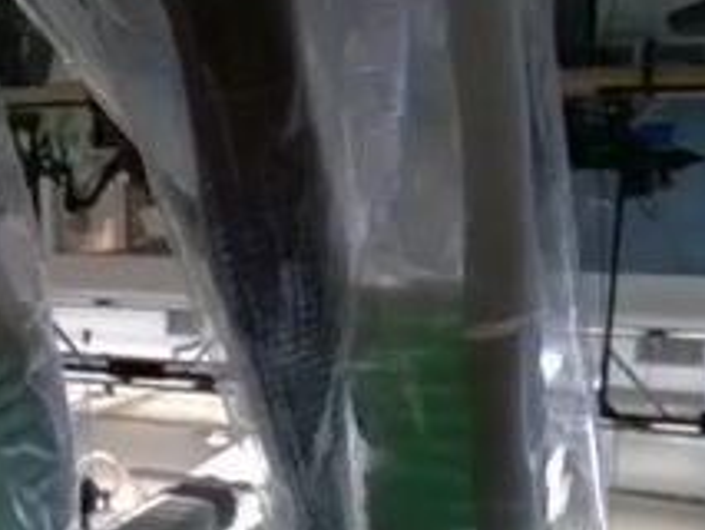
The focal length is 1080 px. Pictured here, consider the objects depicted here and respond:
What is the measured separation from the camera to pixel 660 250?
12.323ft

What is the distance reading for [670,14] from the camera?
10.728ft

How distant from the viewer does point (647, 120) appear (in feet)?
10.89

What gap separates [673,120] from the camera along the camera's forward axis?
3.34 meters

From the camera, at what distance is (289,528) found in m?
0.09
